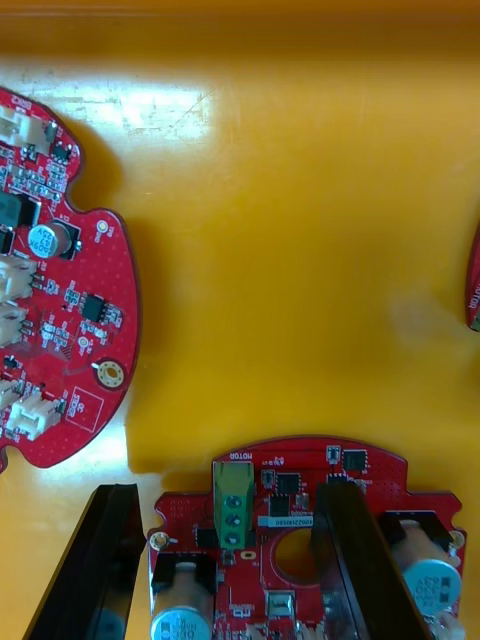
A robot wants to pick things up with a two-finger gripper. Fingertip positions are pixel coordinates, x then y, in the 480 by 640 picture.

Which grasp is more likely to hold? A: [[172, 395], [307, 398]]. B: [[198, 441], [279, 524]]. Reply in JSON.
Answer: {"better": "B", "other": "misses"}

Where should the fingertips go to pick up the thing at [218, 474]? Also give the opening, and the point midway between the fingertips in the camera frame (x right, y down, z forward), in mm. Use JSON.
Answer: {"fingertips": [[176, 487], [292, 487]], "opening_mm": 32, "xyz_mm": [1, 49, 107]}

